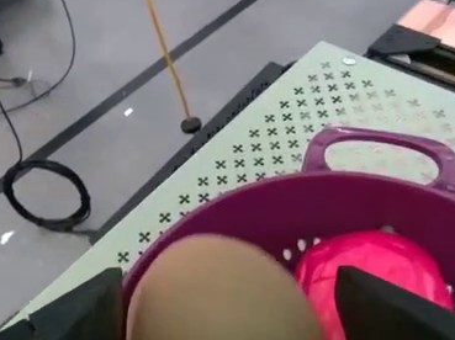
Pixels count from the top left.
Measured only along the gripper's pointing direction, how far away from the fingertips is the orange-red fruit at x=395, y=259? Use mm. about 17 millimeters
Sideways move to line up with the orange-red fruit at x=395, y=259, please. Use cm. right: 5.5 centimeters
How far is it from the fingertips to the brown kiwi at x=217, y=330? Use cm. about 1.6 centimeters
